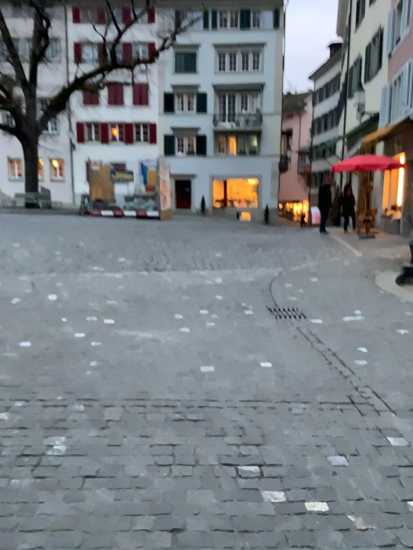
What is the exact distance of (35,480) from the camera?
2.34 metres

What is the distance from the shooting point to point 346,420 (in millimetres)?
3116

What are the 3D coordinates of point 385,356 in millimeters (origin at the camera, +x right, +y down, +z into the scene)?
(1478, 676, 4297)

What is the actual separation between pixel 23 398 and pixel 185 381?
1.11 metres

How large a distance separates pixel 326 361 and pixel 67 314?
2414mm

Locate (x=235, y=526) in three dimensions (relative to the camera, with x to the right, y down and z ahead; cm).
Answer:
(11, 99, 204)

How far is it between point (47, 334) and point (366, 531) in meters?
3.20

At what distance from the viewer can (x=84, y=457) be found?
8.39ft

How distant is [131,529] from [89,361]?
219 cm

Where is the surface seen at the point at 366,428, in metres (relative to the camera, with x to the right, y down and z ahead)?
(0.92, 0.89, 3.01)

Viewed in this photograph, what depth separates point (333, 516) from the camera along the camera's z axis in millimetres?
2136

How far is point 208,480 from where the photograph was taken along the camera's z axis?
2.39 m

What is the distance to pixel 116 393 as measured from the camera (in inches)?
136

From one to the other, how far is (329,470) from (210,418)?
0.82 m

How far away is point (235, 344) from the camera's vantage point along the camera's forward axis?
4.54 metres

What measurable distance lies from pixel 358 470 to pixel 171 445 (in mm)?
949

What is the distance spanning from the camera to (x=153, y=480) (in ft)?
7.78

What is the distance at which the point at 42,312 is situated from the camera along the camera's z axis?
491cm
